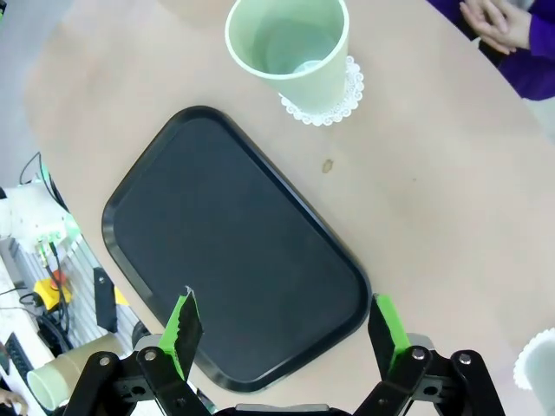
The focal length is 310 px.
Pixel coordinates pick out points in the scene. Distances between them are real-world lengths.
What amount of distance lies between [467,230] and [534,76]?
11.52 inches

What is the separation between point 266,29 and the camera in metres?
0.23

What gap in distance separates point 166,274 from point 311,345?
8.35 inches

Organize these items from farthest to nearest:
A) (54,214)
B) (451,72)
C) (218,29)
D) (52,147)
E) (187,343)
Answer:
(54,214)
(52,147)
(218,29)
(451,72)
(187,343)

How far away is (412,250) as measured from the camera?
1.071 ft

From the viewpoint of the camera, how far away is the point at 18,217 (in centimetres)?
49.4

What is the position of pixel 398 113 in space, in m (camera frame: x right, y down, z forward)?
(0.126, -0.112, 0.314)

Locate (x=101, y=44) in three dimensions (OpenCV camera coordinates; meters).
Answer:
(-0.301, -0.285, 0.406)

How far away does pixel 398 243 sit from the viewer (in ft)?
1.08

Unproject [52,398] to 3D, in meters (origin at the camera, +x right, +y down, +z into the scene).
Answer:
(-0.429, 0.339, 0.401)

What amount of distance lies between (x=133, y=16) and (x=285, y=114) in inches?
12.25

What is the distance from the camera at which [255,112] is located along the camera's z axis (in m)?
0.35

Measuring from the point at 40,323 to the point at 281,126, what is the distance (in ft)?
2.80

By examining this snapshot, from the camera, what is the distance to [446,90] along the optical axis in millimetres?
297

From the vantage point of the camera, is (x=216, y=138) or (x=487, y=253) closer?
(x=487, y=253)

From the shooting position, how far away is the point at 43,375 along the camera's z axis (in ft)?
1.34

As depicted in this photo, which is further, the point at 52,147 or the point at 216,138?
the point at 52,147

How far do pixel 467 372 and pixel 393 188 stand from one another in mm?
266

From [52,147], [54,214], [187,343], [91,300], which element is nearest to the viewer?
[187,343]

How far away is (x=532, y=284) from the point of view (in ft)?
0.95

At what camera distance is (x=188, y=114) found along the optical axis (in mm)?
370

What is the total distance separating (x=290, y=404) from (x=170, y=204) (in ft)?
1.04

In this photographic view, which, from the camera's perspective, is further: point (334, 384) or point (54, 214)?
point (54, 214)
